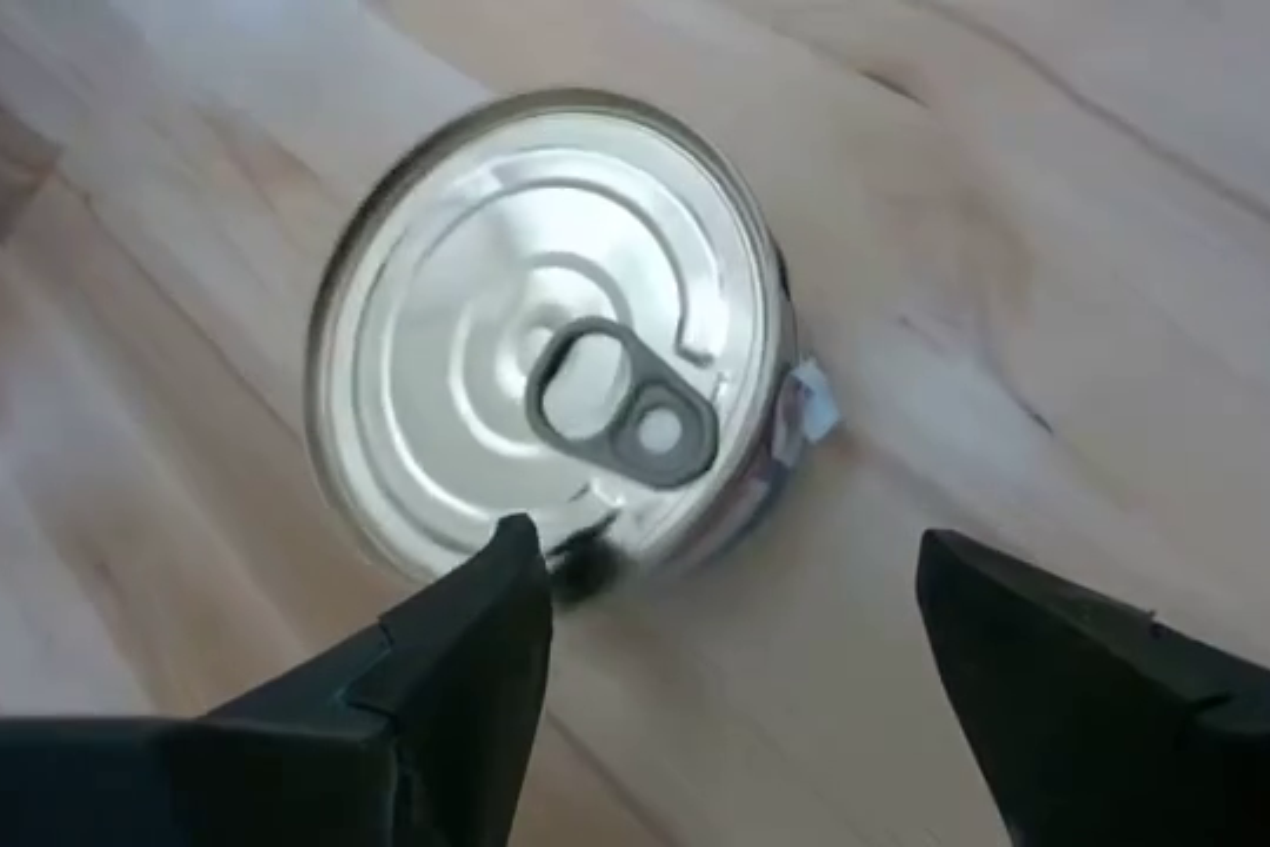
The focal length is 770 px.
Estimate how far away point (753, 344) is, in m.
0.11
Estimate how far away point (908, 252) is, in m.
0.14
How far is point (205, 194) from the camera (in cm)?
22.0
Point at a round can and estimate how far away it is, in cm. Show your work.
Pixel: (556, 236)
Edges: (550, 90), (555, 544)
Apparent span = √((555 − 550)² + (544 − 90)²) = 454 px
Actual span ≈ 7.3 cm
Depth = focal length × actual span / apparent span = 770 × 7.3 / 454 = 12.4 cm
